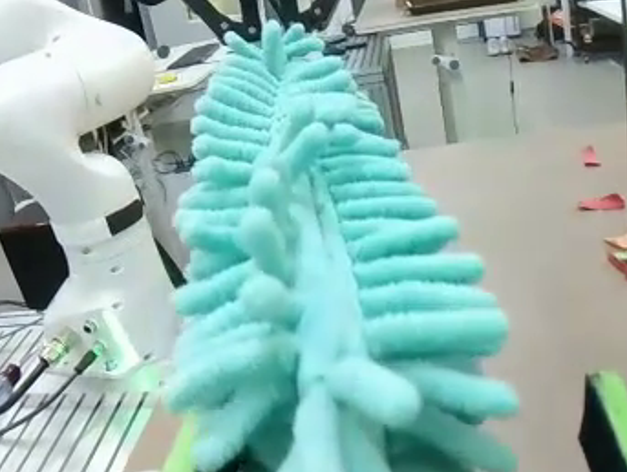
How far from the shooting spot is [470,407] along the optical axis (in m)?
0.12

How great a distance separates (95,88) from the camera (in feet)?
2.29

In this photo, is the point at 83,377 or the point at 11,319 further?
the point at 11,319

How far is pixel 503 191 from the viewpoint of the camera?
730mm

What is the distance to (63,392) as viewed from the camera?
2.559 ft

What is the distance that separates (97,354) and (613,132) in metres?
0.73

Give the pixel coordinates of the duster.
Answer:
(317,302)

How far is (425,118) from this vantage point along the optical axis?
318.5cm

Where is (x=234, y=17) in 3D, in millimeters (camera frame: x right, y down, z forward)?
(-57, -152, 443)

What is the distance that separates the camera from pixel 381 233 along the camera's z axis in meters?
0.16

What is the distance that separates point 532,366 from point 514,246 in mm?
186

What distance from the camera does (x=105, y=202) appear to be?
73.6 cm

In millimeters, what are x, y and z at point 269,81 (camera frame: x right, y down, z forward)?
(-20, -68, 289)

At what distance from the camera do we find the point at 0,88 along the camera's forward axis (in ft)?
2.04

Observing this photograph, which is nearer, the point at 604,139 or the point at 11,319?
the point at 604,139

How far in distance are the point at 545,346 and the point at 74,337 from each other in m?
0.57

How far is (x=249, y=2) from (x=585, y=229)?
39.3 cm
